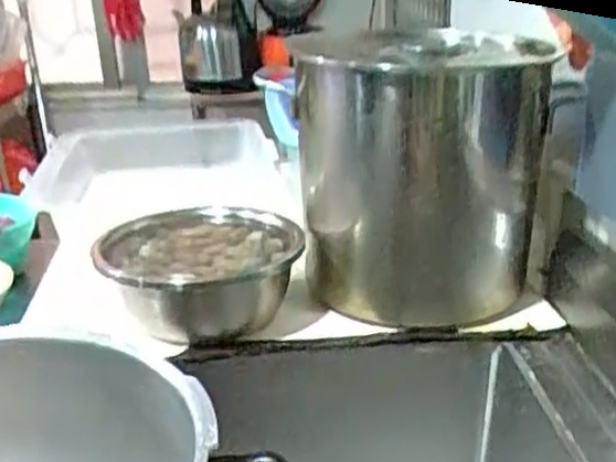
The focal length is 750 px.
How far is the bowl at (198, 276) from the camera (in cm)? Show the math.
Edges: (93, 264), (305, 240)
Actual size: about 25.7 cm
Apparent size = sqrt((305 - 93)^2 + (264 - 240)^2) = 213 px
Distance from the camera = focal length * actual size / apparent size = 750 * 25.7 / 213 = 90.5 cm
